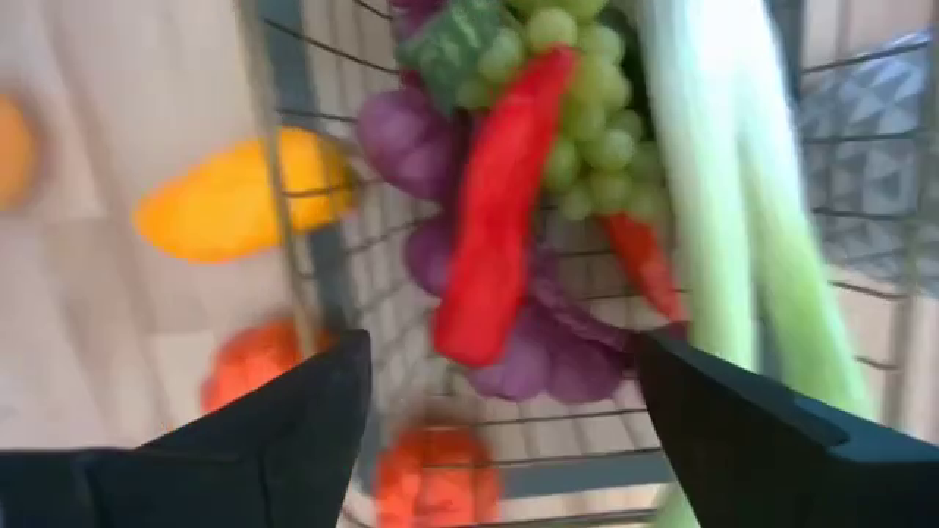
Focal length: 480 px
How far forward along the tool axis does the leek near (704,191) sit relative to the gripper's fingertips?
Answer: 8 centimetres more.
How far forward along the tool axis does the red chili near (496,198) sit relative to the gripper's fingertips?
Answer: 7 centimetres more.
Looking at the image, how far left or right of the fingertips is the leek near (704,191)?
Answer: 8 centimetres to the right, approximately.
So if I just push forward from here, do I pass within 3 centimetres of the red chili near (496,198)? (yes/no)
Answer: Yes
